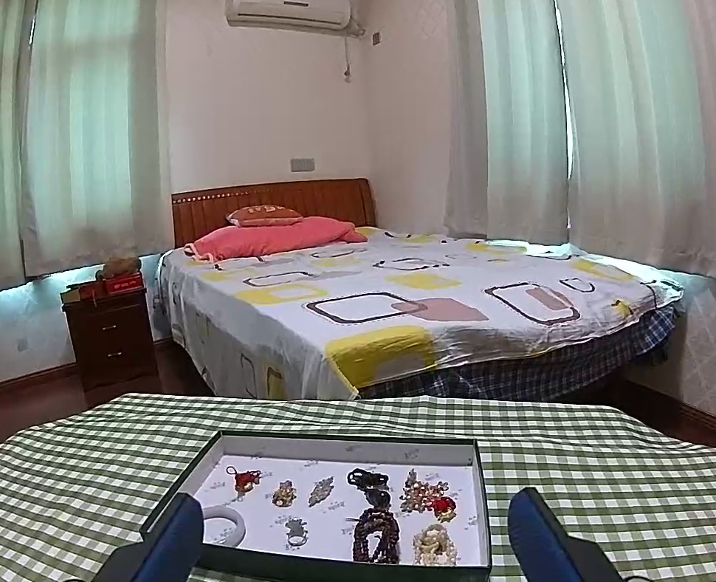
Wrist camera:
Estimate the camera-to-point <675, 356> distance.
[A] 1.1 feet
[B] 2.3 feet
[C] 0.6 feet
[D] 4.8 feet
D
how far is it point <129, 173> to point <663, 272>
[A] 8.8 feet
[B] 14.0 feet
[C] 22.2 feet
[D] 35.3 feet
A
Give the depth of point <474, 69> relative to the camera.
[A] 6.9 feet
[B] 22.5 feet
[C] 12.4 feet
A
